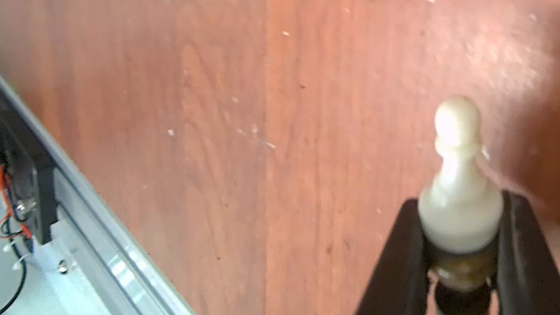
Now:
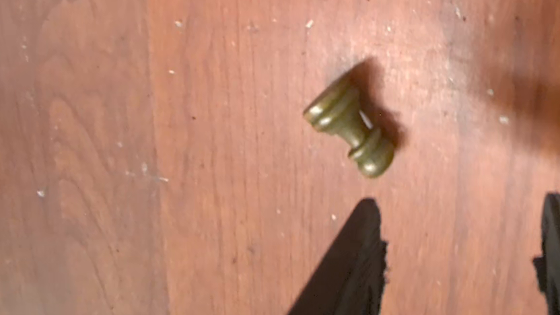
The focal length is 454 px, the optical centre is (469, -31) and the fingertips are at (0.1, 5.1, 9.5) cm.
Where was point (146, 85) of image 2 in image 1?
[262, 44]
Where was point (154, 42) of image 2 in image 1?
out of view
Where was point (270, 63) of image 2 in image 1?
[385, 40]
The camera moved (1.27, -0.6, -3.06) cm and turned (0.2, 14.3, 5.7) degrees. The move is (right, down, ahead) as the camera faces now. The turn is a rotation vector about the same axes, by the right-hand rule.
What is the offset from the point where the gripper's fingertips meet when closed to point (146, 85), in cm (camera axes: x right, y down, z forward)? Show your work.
Same point in image 1: (262, 44)
Lens distortion: small
Without the rotation = (262, 44) rotated by (-0.2, -14.3, -5.7) degrees = (115, 88)
Disparity in x = 115 − 146 = -31 px
Pixels from centre = 115 − 469 = -354 px
Depth = (focal length × move right − pixels from centre × move ahead) / disparity = (454 × 1.27 − (-354) × (-3.06)) / (-31) = (576.58 − 1083.24) / (-31) = -506.66 / (-31) = 16.3 cm
Right of the camera ≈ -11.6 cm
Down from the camera ≈ 3.9 cm
From the fingertips = (right, down, depth) − fingertips = (-11.6, 3.9, 16.3) − (0.1, 5.1, 9.5) = (-11.7, -1.2, 6.8) cm
Between the fingers? no
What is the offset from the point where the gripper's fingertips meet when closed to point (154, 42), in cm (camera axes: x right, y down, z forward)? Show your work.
Same point in image 1: out of view, so can't triangulate
Estimated depth ≈ 15.9 cm
Right of the camera ≈ -11.0 cm
Down from the camera ≈ 2.4 cm
From the fingertips = (right, down, depth) − fingertips = (-11.0, 2.4, 15.9) − (0.1, 5.1, 9.5) = (-11.1, -2.7, 6.4) cm
Between the fingers? no
